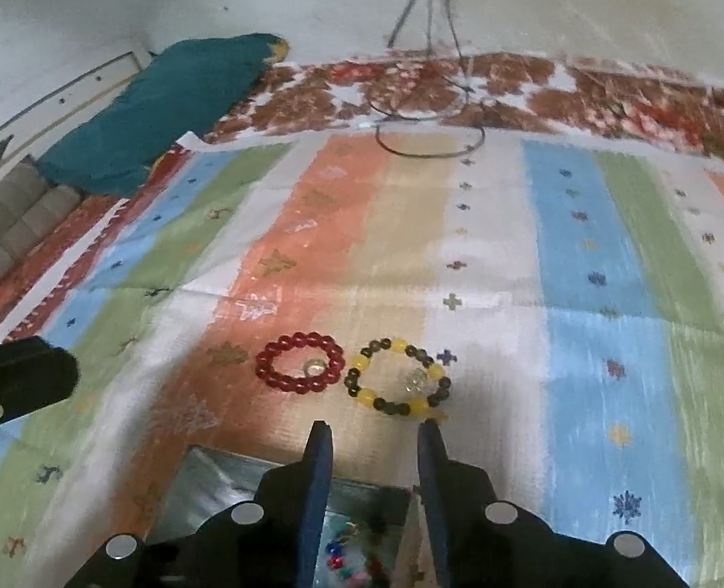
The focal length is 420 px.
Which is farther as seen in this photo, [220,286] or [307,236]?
[307,236]

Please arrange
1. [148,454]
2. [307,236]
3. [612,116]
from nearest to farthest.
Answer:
1. [148,454]
2. [307,236]
3. [612,116]

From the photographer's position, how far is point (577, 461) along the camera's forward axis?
0.241 metres

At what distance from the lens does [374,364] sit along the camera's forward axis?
33.5 centimetres

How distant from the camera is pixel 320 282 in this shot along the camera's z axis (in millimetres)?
419

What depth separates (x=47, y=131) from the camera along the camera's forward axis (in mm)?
785

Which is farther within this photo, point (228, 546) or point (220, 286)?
point (220, 286)

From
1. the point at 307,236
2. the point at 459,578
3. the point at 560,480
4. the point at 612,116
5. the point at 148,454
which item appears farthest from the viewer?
the point at 612,116

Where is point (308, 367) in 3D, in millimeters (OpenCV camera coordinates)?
(-44, 60, 342)

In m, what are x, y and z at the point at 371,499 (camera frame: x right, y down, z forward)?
(0.004, 0.110, 0.207)

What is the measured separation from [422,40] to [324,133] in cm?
42.1

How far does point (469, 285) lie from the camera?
381mm

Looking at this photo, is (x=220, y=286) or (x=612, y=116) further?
(x=612, y=116)

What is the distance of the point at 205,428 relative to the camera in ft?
0.991

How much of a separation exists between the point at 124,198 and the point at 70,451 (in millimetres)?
531

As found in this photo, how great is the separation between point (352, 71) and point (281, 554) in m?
1.013

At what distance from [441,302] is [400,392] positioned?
0.327ft

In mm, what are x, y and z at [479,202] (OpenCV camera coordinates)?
(140, -112, 487)

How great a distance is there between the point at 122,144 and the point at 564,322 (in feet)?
2.779

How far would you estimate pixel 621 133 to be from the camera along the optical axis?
619 millimetres

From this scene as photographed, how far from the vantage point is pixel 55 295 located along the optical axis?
1.647 feet

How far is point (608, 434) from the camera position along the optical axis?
250 mm

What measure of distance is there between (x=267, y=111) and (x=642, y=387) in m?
0.856
